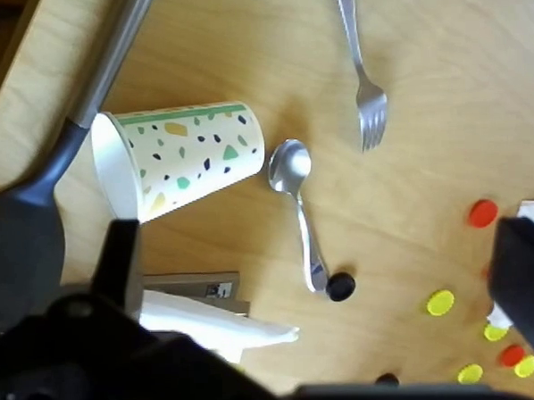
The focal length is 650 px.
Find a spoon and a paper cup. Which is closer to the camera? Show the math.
Spoon: pixel (290, 163), depth ~ 54.8 cm
Paper cup: pixel (176, 153), depth ~ 44.7 cm
Comparison: 44.7 < 54.8
Answer: paper cup
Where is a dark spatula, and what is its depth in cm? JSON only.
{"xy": [1, 275], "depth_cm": 48.8}
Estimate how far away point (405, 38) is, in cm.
56.2
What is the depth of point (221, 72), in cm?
51.5
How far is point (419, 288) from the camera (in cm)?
70.4
